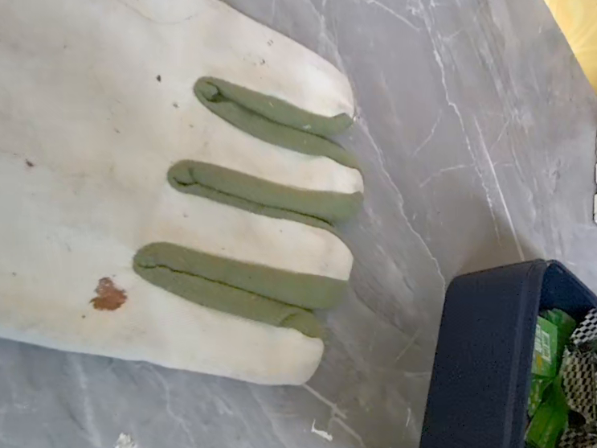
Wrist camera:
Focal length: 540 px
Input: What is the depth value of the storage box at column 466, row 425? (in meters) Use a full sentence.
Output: The z-distance from the camera to the storage box at column 466, row 425 is 0.248 meters.
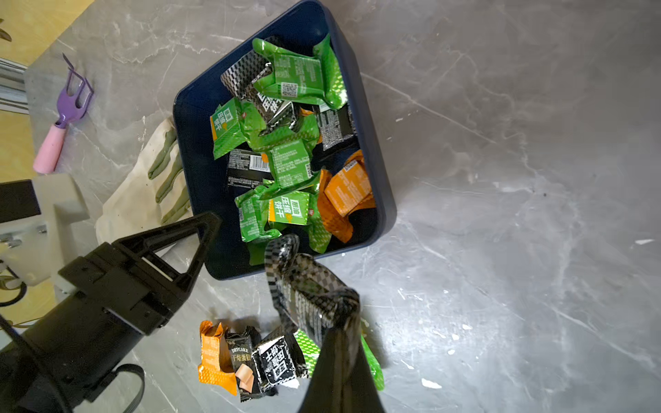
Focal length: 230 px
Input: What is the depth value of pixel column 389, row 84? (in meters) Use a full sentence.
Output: The z-distance from the camera to pixel column 389, row 84 is 0.216 meters.
